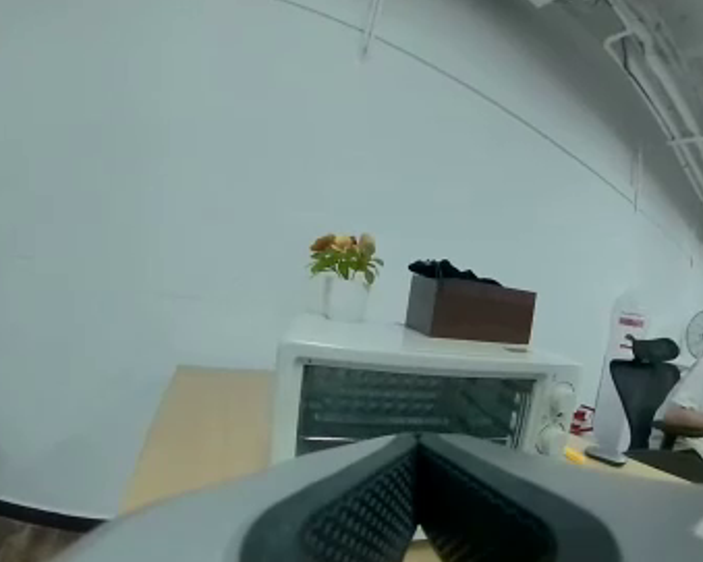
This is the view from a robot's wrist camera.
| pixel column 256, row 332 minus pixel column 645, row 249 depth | -96.4 cm. |
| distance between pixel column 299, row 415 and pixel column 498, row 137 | 161.1 cm. |
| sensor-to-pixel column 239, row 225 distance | 105.2 cm. |
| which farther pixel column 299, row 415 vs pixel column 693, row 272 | Pixel column 693, row 272. |
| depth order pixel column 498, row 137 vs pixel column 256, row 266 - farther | Pixel column 498, row 137. |
